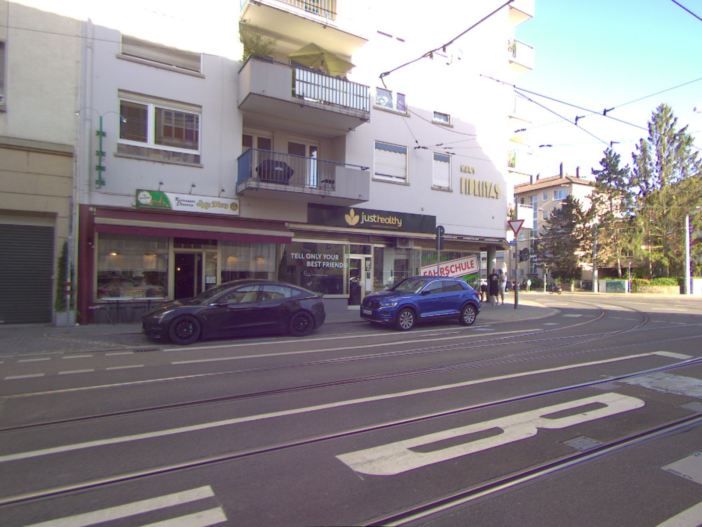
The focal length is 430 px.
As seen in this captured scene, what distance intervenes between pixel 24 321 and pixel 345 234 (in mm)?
10804

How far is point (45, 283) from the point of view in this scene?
12.2 metres

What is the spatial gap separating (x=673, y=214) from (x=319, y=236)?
186 feet

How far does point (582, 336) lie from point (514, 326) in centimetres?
198

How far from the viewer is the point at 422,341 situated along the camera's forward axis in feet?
30.7

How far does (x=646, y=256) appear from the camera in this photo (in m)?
46.0

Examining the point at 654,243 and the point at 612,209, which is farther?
the point at 612,209

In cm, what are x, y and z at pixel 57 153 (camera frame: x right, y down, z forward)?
(-804, -291, 1205)

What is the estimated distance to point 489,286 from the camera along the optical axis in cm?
2301

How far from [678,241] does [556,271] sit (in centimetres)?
1468

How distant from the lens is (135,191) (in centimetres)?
1294

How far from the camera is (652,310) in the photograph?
18.3m

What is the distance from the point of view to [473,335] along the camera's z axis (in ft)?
34.1

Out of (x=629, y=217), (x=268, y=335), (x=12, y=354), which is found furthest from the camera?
(x=629, y=217)

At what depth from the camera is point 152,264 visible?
14.0 meters

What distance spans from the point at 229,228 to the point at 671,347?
1168cm

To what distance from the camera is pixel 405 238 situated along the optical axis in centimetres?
1856

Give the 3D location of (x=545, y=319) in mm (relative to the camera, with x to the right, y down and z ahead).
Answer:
(6669, 1840, 14661)

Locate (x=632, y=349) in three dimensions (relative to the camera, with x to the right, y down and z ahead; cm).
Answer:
(557, 163, 840)

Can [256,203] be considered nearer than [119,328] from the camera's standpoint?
No

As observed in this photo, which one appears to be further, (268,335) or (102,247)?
(102,247)

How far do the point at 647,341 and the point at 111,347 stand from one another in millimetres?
11644

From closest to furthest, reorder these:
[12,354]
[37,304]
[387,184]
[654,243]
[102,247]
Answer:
[12,354] → [37,304] → [102,247] → [387,184] → [654,243]
